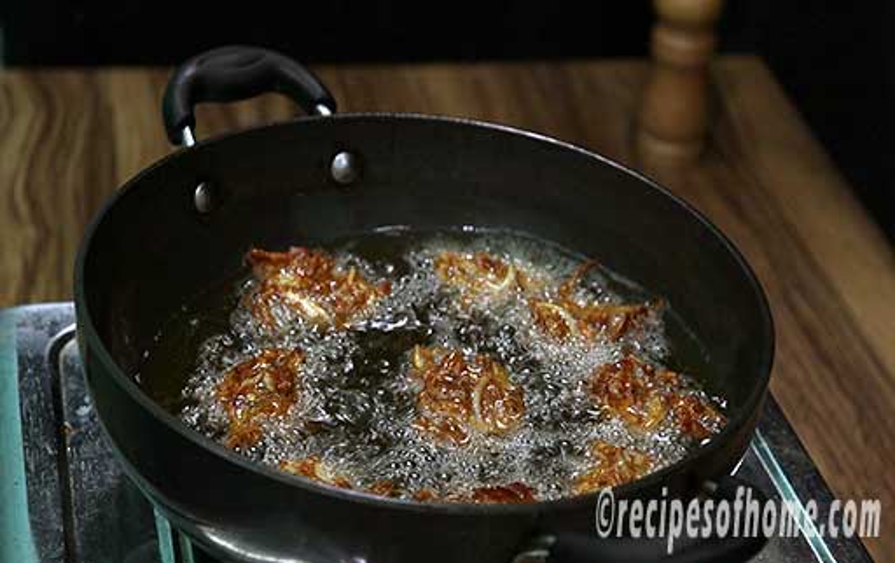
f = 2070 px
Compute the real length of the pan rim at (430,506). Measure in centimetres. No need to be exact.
That's around 24 centimetres.
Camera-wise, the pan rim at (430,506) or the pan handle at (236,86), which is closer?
The pan rim, it seems.
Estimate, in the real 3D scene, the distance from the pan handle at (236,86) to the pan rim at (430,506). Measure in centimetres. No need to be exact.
Close to 26 centimetres.
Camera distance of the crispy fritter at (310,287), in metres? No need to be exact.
Roughly 0.84 metres.
